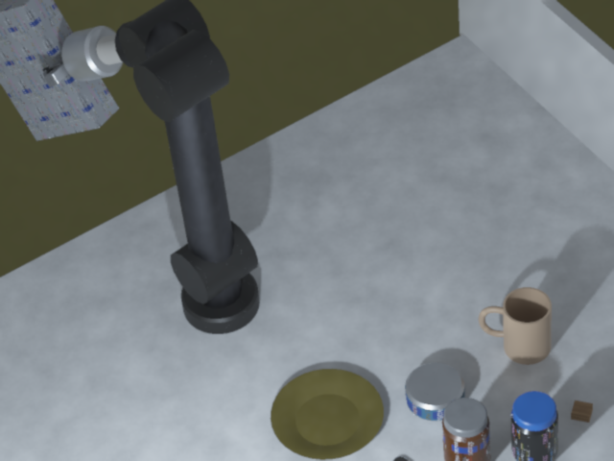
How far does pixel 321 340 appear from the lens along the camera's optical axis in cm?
325.8

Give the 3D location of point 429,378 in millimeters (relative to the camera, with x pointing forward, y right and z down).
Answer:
(3150, 175, 212)

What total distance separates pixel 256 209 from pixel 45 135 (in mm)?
348

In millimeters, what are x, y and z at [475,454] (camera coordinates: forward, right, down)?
(3031, 232, 309)

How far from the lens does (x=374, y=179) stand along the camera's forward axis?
346.8cm

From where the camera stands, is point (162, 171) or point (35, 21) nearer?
point (35, 21)

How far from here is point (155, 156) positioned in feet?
14.433

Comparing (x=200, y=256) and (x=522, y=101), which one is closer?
(x=200, y=256)

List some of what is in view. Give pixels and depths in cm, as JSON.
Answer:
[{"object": "can", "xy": [433, 390], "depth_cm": 313.5}, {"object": "jar", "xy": [534, 427], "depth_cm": 300.4}]

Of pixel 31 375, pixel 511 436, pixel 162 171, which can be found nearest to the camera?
pixel 511 436

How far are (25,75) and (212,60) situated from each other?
0.484 meters

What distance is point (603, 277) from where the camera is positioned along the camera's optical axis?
329.6 cm

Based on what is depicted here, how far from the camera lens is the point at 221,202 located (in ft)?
10.235

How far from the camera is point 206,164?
305.0cm

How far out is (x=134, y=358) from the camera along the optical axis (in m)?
3.262

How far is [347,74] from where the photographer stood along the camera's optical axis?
177.64 inches

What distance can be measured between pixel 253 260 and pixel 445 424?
1.347ft

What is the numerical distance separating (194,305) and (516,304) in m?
0.479
